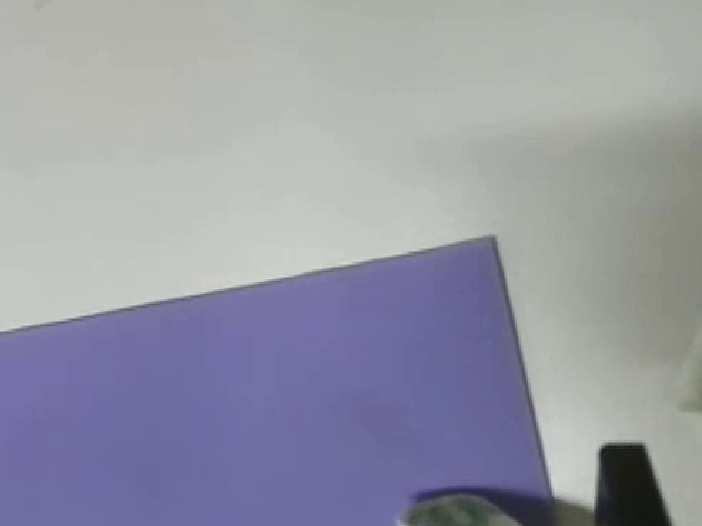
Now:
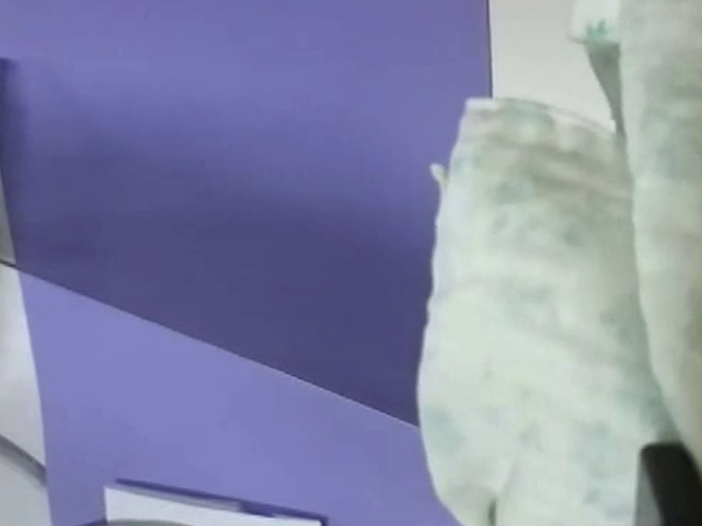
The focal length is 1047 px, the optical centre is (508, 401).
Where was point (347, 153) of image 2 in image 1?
out of view
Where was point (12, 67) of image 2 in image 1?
out of view
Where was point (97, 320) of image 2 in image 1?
out of view
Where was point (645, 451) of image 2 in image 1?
moved
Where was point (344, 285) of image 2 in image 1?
out of view
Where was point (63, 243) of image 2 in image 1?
out of view
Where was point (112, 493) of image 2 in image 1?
out of view
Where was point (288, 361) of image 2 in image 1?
out of view
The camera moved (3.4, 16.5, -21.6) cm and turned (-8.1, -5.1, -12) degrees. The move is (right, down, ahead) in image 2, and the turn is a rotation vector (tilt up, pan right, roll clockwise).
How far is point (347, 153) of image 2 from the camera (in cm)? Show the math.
Match in image 1: out of view, so can't triangulate
Estimated depth ≈ 48.0 cm
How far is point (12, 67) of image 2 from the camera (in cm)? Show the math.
Match in image 1: out of view, so can't triangulate
Estimated depth ≈ 51.0 cm
